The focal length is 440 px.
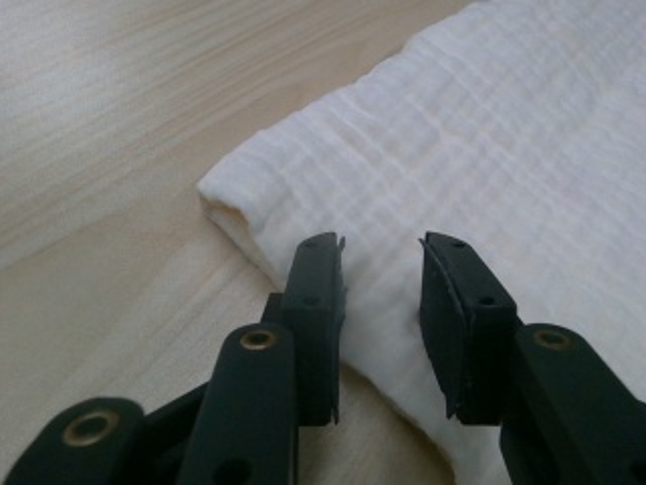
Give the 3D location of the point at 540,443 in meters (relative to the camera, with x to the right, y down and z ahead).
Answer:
(0.031, 0.029, 0.061)

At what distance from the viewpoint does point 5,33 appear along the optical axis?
158 mm

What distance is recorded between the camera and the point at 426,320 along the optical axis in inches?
3.56

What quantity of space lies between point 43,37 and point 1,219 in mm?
79

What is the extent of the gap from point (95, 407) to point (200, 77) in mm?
130

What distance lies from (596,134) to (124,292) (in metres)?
0.175

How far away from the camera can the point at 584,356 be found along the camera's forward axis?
0.062m

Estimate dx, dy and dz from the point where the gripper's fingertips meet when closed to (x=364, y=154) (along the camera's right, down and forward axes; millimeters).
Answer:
(-3, -31, 4)

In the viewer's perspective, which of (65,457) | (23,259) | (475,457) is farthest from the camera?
(23,259)

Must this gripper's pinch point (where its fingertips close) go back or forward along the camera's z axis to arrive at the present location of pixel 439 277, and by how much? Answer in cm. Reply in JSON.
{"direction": "back", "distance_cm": 2.9}

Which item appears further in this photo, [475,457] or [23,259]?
[23,259]

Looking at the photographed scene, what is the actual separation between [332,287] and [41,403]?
7.3 centimetres

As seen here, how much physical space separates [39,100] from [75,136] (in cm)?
2.1

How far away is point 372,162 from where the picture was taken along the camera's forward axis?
11.6 centimetres

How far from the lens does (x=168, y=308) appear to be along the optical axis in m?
0.114

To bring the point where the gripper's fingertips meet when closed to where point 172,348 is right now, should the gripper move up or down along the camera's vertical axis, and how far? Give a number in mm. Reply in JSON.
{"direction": "down", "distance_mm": 18}

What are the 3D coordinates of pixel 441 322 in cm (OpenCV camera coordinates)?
(2.2, 1.5, 8.1)

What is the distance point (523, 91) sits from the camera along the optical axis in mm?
167

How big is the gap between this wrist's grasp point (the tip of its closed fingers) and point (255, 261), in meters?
0.032

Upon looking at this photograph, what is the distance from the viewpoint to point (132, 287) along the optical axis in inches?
4.54

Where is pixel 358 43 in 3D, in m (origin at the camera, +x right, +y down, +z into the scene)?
(0.015, -0.083, 0.182)

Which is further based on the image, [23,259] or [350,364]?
[23,259]

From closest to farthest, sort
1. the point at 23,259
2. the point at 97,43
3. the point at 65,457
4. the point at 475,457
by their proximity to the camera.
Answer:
1. the point at 65,457
2. the point at 475,457
3. the point at 23,259
4. the point at 97,43

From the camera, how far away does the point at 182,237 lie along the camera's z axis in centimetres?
12.5

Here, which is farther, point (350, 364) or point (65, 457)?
point (350, 364)

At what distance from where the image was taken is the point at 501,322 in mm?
69

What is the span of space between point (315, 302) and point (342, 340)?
22mm
